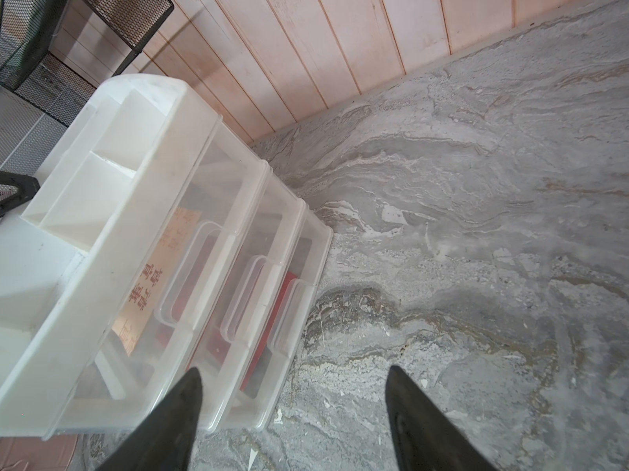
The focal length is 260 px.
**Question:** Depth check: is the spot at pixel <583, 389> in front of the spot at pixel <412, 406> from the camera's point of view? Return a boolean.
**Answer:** False

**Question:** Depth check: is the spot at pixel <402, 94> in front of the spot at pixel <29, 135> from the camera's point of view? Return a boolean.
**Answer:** True

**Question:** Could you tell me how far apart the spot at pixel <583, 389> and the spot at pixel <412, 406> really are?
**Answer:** 18.9 centimeters

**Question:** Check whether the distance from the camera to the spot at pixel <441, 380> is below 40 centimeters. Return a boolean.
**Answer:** True

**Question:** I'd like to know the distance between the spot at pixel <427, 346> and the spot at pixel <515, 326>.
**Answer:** 6.6 centimeters

